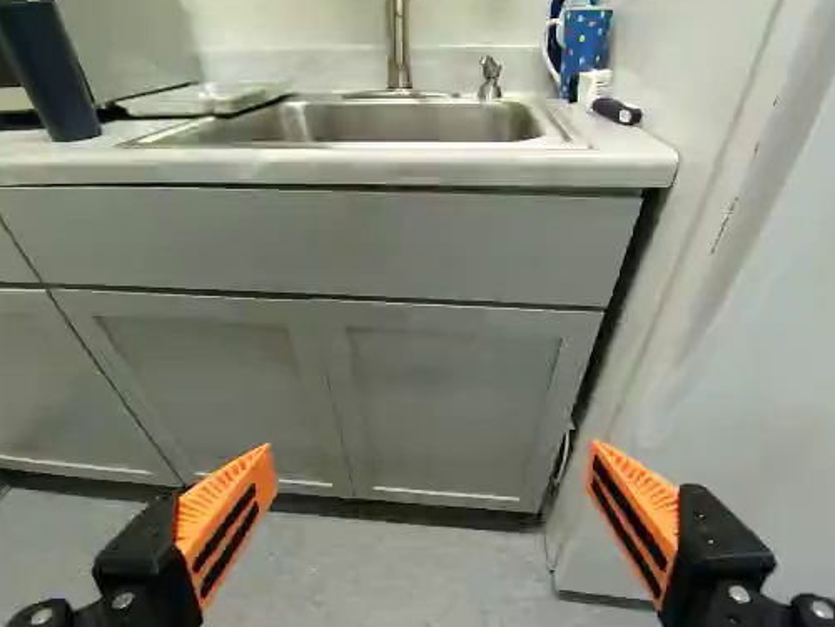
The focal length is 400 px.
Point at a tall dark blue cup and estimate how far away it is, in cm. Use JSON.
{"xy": [47, 71], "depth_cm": 51.1}
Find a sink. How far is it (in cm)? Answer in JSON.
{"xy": [378, 121], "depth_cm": 83.8}
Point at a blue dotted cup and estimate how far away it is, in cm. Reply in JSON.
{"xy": [587, 50], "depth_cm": 71.6}
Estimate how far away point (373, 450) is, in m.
0.82
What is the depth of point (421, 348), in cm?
64.6
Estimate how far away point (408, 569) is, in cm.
86.9
